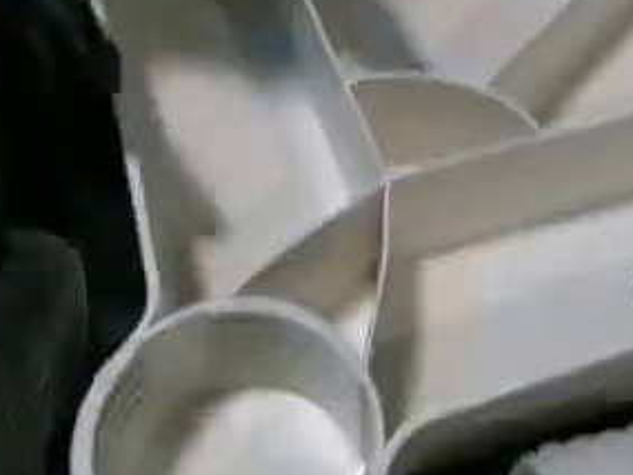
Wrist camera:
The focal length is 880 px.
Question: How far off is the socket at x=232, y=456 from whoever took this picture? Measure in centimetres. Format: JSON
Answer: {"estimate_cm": 16.5}

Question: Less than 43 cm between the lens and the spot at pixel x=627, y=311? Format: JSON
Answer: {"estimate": true}

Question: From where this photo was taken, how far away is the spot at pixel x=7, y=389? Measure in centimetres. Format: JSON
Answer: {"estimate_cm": 7.7}

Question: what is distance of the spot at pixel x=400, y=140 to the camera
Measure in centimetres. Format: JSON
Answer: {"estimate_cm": 19.7}

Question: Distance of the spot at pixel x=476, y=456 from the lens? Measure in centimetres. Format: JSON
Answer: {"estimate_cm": 17.3}

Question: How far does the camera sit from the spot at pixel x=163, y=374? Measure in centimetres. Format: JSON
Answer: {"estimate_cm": 16.5}

